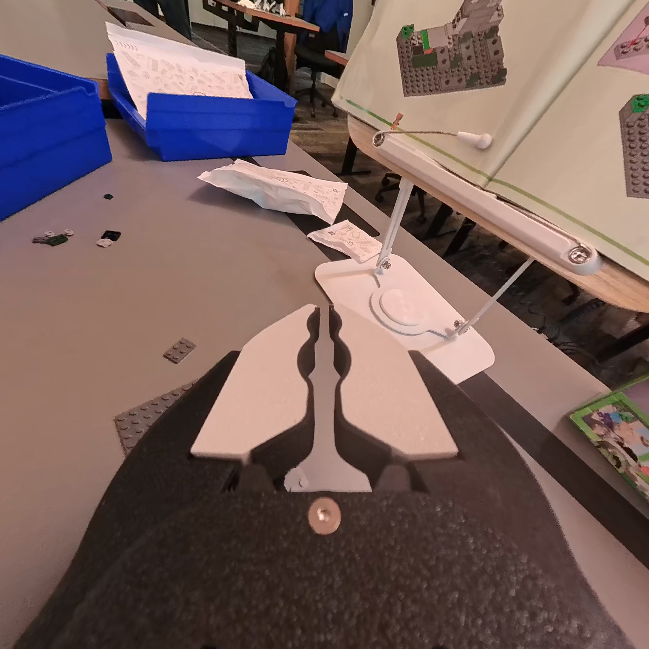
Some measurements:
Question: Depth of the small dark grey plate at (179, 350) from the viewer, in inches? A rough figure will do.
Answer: approx. 10 in

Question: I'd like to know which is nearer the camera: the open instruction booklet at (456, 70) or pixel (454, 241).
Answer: the open instruction booklet at (456, 70)

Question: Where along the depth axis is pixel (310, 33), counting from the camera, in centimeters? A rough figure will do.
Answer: approx. 312 cm

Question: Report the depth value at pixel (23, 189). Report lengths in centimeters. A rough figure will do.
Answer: approx. 33 cm

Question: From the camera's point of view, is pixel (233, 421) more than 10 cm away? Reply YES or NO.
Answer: NO

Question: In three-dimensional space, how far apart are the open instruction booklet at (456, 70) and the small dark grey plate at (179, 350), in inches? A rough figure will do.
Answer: approx. 13 in

